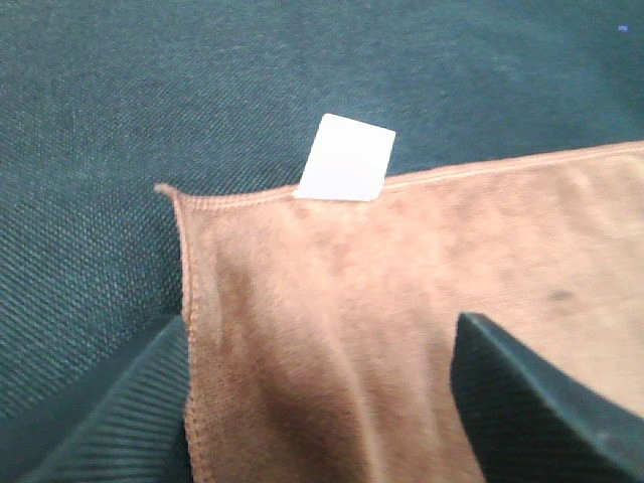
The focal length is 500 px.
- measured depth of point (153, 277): 170 millimetres
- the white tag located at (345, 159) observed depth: 202 millimetres
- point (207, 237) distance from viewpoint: 177 millimetres
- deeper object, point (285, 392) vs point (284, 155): point (284, 155)
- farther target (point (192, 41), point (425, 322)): point (192, 41)
